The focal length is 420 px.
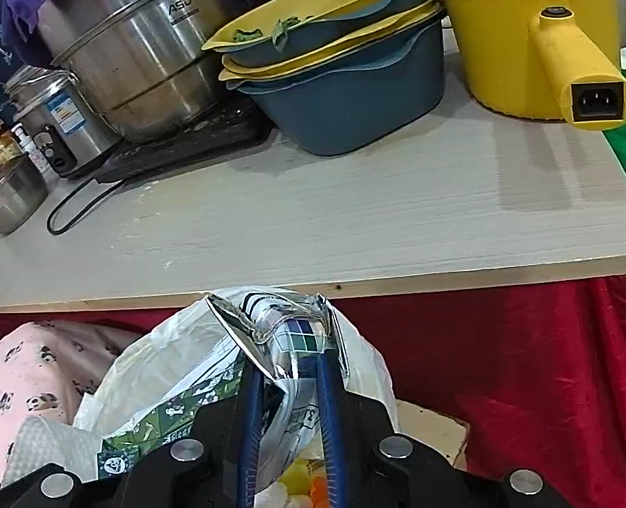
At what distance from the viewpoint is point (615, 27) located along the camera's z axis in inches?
10.04

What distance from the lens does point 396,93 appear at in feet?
1.17

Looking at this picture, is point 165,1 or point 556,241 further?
point 165,1

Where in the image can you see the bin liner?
(179, 372)

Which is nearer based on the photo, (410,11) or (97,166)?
(410,11)

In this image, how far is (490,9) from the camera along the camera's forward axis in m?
0.28

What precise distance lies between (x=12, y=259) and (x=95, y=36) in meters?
0.44

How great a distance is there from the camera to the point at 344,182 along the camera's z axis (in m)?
0.36

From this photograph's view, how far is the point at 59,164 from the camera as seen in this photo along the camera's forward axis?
70.6 centimetres

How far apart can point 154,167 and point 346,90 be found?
31.6 cm

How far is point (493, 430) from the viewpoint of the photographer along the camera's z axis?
1.579ft

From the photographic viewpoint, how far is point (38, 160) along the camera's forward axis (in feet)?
3.12

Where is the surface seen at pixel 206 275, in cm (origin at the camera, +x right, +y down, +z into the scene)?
(-8.8, 1.8, 34.6)

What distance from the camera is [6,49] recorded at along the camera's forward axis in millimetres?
840

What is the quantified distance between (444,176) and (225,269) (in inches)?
7.47

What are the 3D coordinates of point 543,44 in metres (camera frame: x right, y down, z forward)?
(0.151, -0.136, 0.223)

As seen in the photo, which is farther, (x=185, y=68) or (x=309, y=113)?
(x=185, y=68)

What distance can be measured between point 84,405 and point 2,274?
1.558 feet
